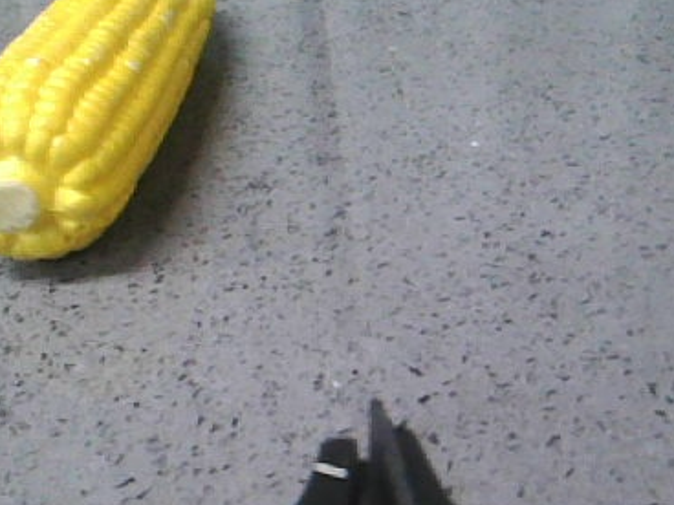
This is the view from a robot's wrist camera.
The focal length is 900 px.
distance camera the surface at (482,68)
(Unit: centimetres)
31.5 cm
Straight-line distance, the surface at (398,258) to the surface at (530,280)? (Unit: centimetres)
3.4 cm
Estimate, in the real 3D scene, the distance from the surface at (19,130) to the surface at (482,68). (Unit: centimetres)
16.5 cm
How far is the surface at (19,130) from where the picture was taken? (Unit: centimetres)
21.5 cm
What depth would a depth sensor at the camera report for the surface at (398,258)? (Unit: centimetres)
23.0 cm
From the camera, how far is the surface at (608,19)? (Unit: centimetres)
34.0 cm
